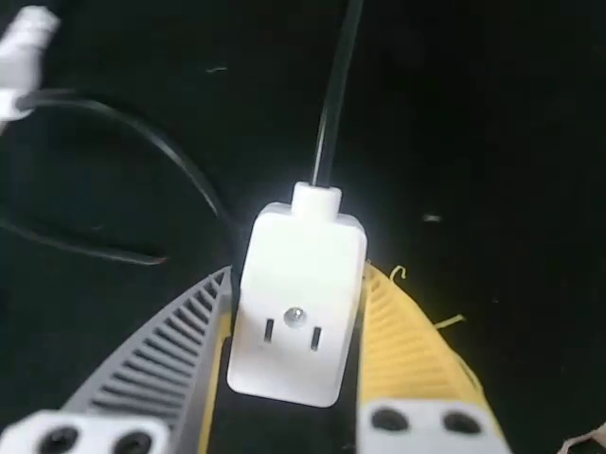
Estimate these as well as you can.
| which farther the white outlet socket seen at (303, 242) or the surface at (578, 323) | the surface at (578, 323) |
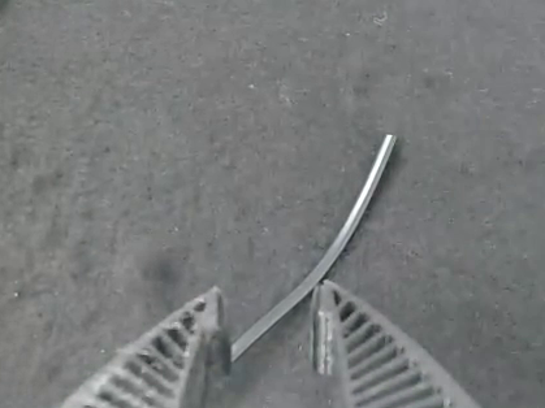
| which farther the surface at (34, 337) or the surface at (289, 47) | the surface at (289, 47) |
